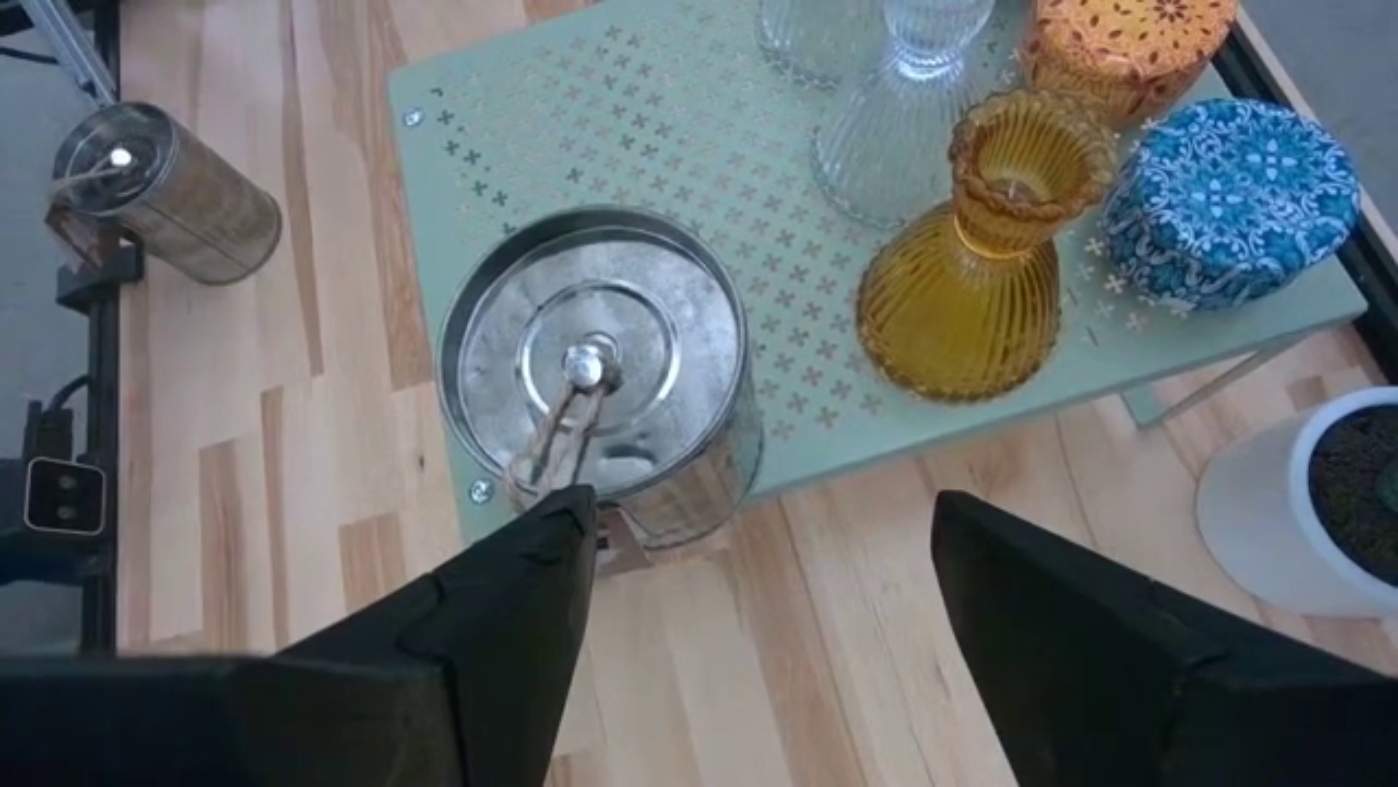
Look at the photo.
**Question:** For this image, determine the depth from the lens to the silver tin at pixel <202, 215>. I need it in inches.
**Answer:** Depth: 16.6 in.

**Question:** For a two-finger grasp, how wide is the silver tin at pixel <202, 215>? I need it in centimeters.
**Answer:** Best guess: 6.6 cm.

